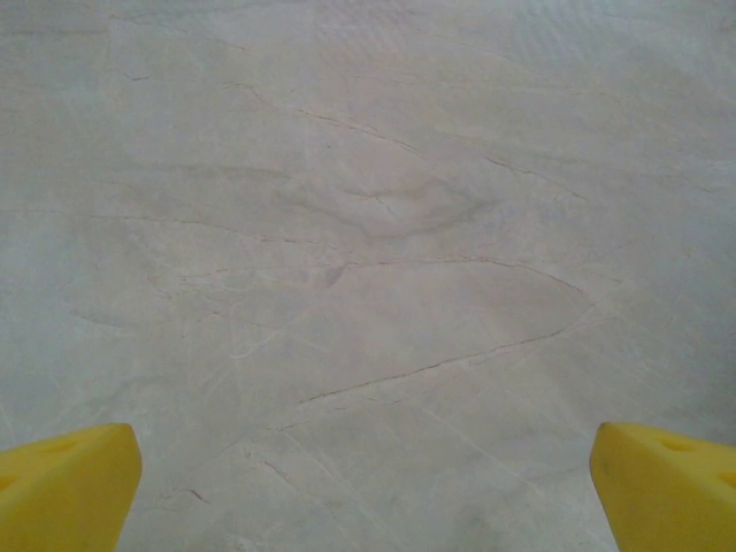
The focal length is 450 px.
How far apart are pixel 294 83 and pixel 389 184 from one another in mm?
96

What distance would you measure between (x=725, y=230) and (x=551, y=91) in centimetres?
11.8

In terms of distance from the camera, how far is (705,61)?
285 mm

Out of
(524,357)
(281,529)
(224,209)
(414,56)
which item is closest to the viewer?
(281,529)

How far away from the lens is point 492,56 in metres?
0.280

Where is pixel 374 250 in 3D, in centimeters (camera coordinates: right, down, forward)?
(0.5, -1.1, 18.8)

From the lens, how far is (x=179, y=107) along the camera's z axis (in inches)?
9.46

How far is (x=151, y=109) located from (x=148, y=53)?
59 millimetres

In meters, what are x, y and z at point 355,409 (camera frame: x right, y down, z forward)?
(-0.002, 0.043, 0.148)

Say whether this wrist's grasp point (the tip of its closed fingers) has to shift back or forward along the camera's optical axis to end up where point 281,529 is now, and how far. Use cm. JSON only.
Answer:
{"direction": "forward", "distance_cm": 3.5}

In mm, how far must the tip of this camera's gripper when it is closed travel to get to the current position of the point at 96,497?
50

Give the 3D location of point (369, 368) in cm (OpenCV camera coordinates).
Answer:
(0.3, 3.2, 15.7)

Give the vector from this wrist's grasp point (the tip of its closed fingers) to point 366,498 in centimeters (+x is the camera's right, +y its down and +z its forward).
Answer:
(0.1, 3.0, 4.0)

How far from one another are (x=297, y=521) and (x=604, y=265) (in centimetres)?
15.3

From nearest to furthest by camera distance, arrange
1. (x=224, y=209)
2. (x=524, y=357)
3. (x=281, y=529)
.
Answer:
(x=281, y=529) < (x=524, y=357) < (x=224, y=209)

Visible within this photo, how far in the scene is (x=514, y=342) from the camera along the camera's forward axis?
0.165m

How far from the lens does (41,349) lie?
157 mm

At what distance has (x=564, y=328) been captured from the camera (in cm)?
16.9

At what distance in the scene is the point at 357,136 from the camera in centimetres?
23.0

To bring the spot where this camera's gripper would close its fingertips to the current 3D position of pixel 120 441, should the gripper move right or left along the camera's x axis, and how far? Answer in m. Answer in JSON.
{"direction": "left", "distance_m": 0.048}

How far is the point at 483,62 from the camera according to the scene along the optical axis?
0.905ft

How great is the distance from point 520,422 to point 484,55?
23.0 centimetres

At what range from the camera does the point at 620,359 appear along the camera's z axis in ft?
0.530

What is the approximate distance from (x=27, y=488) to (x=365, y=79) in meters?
0.248

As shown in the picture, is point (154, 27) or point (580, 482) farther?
point (154, 27)

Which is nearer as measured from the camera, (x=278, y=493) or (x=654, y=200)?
(x=278, y=493)
